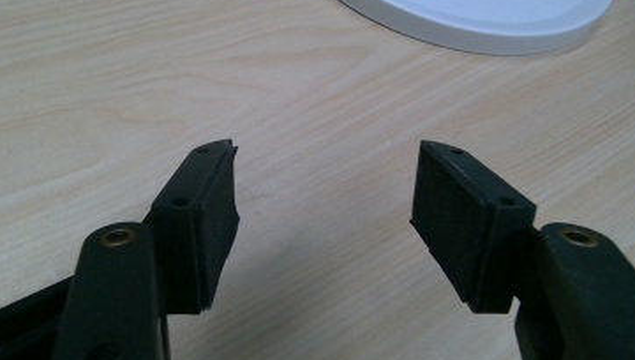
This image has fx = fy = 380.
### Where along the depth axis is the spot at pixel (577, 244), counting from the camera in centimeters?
7.1 centimetres.

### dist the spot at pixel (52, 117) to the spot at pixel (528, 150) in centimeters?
19.5 centimetres.

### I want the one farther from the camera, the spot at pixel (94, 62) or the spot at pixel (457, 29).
The spot at pixel (457, 29).

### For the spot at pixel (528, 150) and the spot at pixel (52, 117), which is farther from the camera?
The spot at pixel (528, 150).

